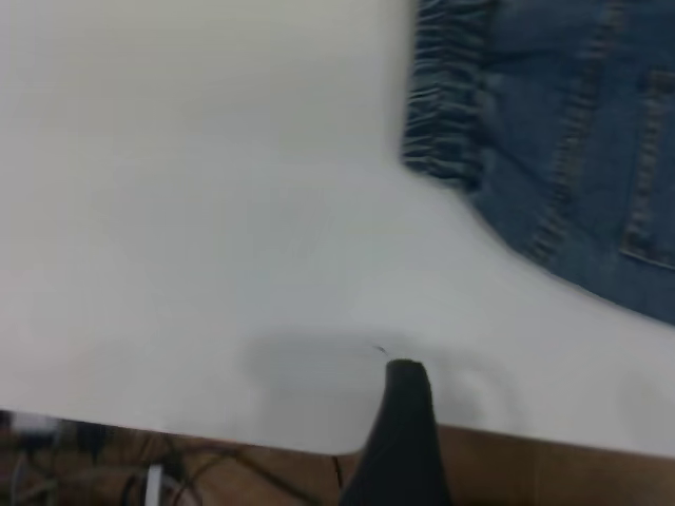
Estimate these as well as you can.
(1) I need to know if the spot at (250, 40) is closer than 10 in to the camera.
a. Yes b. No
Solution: b.
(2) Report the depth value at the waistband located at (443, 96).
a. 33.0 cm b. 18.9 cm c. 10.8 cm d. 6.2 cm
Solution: a.
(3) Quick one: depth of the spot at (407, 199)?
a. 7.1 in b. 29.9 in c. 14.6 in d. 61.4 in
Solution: c.
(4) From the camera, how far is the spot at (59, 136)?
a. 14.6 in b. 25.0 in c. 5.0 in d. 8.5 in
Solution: a.
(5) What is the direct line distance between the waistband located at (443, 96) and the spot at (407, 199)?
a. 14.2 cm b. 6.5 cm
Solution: b.
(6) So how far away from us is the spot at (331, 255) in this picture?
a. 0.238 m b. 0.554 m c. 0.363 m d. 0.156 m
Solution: c.
